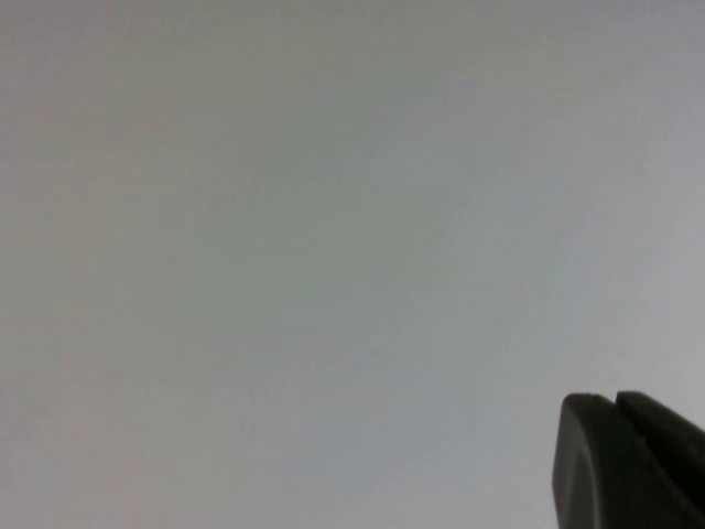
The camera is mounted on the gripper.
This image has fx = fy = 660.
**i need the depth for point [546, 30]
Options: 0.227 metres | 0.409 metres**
0.409 metres

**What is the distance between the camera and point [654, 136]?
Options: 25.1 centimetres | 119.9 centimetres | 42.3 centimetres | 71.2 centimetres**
42.3 centimetres

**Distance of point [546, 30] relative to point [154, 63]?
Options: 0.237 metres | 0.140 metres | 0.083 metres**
0.237 metres

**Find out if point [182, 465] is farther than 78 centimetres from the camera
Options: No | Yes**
No

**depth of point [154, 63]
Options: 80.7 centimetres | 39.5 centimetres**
39.5 centimetres

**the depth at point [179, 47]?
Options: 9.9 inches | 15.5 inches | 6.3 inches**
15.5 inches

